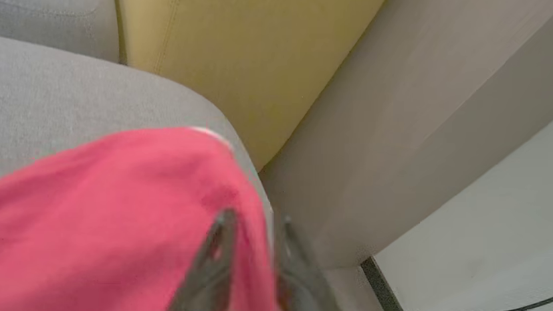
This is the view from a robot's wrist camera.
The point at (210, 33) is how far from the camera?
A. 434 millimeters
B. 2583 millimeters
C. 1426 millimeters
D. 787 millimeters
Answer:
A
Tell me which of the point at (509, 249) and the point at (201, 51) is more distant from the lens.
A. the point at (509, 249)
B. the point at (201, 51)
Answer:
A
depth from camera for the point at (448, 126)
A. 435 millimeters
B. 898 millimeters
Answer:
A
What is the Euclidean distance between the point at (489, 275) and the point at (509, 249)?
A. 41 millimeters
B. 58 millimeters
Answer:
B
